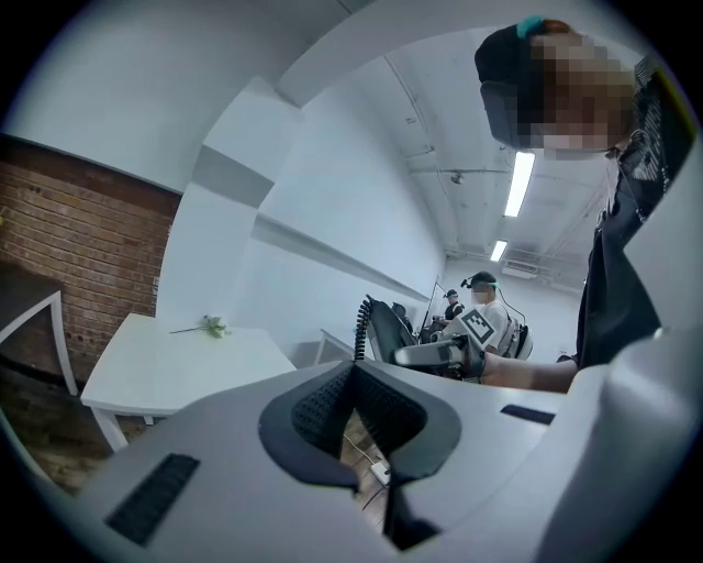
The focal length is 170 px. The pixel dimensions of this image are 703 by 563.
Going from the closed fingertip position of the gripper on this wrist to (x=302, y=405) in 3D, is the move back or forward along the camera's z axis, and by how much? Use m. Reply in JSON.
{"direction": "back", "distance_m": 0.049}

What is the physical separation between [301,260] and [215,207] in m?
0.603

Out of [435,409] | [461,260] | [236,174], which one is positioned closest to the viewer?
[435,409]

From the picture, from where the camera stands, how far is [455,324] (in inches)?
9.28

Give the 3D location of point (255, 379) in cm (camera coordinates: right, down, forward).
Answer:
(-28.4, 28.8, 40.0)

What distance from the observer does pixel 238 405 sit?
0.050 metres

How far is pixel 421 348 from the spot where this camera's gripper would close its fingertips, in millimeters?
120

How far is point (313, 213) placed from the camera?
38.05 inches

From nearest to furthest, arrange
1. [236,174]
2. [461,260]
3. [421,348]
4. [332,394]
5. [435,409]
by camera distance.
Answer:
[435,409] < [332,394] < [421,348] < [236,174] < [461,260]

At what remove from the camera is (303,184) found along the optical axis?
0.878 meters

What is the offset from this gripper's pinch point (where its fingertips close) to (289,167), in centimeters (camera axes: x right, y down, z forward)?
(-36.7, -69.2, 68.6)

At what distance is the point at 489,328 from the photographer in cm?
22.2

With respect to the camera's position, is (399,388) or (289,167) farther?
(289,167)

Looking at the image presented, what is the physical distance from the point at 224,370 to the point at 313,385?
478 millimetres

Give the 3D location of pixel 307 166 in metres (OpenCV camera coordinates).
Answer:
(-0.278, -0.690, 0.867)

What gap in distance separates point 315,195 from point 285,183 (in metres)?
0.209

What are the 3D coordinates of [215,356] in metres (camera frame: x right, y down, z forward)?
(-0.388, 0.215, 0.366)

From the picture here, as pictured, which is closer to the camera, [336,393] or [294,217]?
[336,393]

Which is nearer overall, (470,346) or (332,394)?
(332,394)

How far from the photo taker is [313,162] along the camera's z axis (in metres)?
0.889

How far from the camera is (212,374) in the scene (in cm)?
32.0

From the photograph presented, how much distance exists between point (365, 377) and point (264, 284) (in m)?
0.899

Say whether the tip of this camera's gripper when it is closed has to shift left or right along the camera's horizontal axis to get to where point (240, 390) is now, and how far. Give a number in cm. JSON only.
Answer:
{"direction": "left", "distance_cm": 6.0}

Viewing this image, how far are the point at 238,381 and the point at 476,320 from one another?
567 millimetres

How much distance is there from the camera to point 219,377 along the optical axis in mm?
327

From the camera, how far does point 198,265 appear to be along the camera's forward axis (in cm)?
39.4
